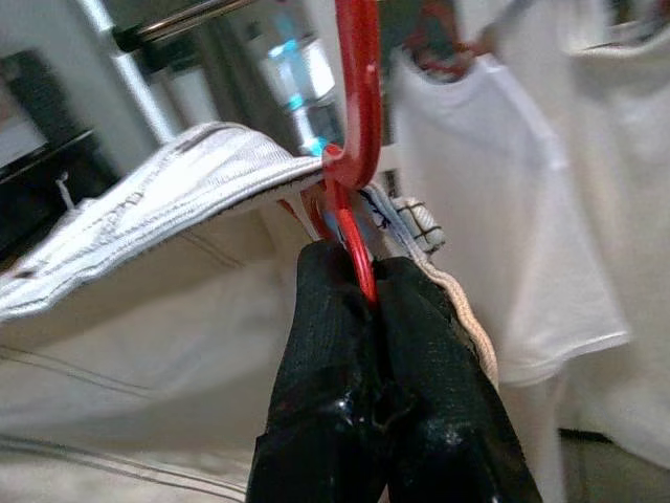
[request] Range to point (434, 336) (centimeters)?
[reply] It's about 6.6 centimeters away.
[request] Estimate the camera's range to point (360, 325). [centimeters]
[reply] Its depth is about 6.7 centimeters.
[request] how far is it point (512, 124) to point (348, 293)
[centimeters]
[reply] Somewhere around 39.0 centimeters.
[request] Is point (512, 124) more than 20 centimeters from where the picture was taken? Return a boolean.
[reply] true
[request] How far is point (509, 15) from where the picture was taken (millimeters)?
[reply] Around 423 millimeters.
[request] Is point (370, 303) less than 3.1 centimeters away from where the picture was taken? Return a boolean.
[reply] false
